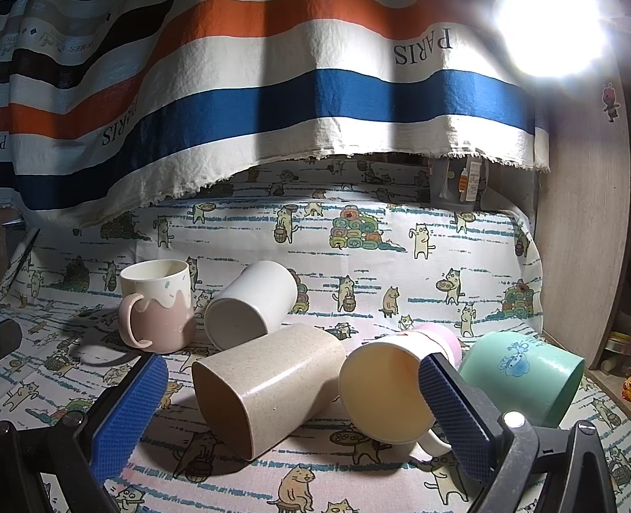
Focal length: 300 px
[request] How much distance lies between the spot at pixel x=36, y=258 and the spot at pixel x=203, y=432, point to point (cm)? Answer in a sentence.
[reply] The distance of the spot at pixel x=36, y=258 from the spot at pixel x=203, y=432 is about 51.2 cm.
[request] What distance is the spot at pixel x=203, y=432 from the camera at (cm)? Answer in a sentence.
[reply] The photo places the spot at pixel x=203, y=432 at a depth of 19.2 cm.
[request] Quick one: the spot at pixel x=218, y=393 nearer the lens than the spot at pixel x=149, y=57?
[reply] yes
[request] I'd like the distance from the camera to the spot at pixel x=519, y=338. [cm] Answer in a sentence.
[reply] From where the picture was taken, the spot at pixel x=519, y=338 is about 18.3 cm away.
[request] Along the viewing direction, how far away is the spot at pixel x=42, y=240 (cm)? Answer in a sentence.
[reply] The depth of the spot at pixel x=42, y=240 is 40.2 cm.
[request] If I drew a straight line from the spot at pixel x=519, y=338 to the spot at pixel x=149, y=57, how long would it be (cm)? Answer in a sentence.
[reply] The actual distance between the spot at pixel x=519, y=338 and the spot at pixel x=149, y=57 is close to 53.8 cm.
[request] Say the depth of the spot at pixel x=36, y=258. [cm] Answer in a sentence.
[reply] The depth at the spot at pixel x=36, y=258 is 39.5 cm.
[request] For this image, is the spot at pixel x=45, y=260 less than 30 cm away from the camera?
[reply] no
